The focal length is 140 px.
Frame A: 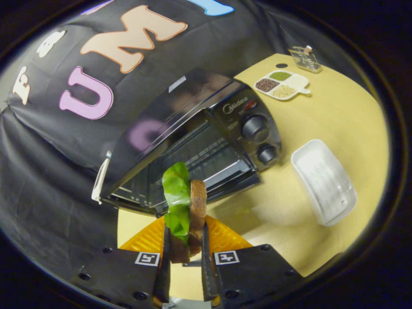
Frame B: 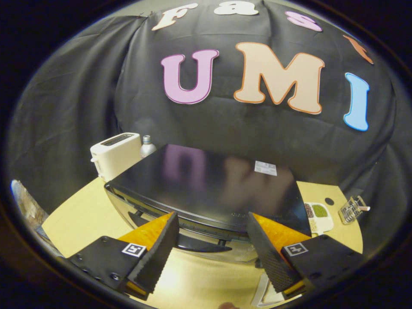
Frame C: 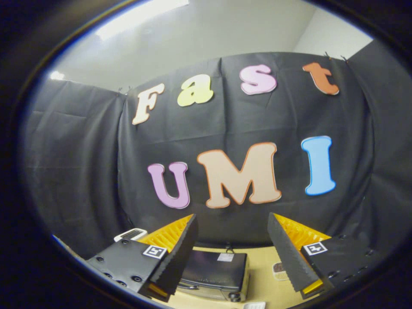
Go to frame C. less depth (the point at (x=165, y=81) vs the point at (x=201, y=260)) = the point at (x=201, y=260)
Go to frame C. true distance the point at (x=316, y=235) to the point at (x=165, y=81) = 107.0 centimetres
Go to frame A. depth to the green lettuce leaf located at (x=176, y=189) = 12.3 centimetres
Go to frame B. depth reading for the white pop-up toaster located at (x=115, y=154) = 43.4 centimetres
